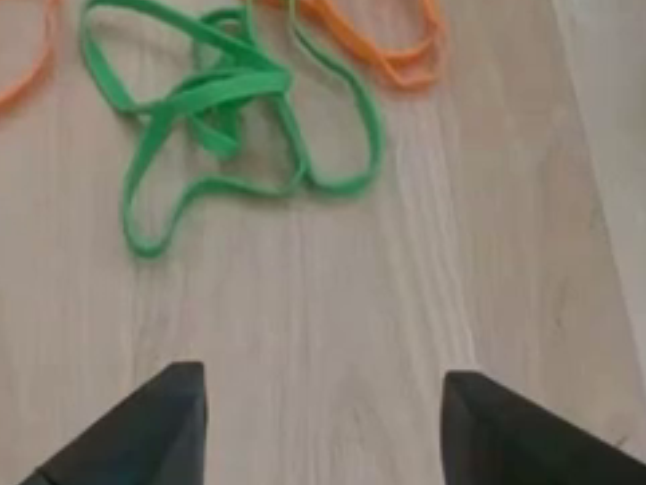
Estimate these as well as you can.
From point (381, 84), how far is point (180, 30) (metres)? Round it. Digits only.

0.06

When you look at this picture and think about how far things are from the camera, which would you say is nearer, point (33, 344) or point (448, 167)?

point (33, 344)

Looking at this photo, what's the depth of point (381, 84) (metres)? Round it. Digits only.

0.28

